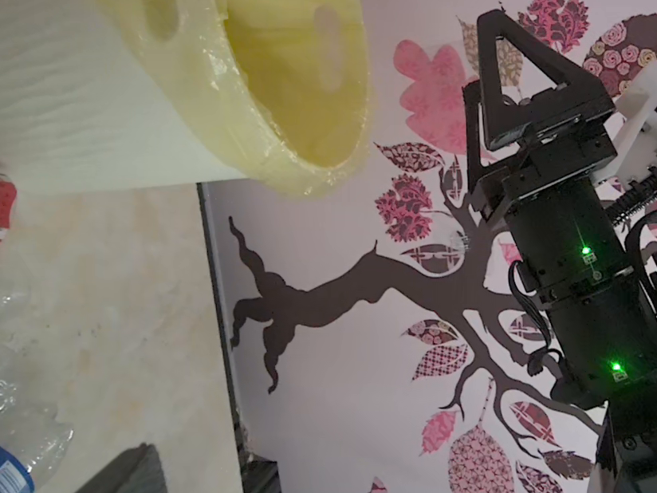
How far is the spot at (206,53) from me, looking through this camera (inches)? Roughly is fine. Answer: Roughly 13 inches.
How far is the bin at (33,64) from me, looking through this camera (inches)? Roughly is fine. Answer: Roughly 16 inches.
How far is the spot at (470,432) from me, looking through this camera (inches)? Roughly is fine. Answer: Roughly 29 inches.
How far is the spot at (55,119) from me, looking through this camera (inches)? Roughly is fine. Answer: Roughly 17 inches.
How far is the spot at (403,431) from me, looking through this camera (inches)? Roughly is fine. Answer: Roughly 30 inches.
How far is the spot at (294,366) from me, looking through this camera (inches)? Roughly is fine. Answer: Roughly 33 inches.
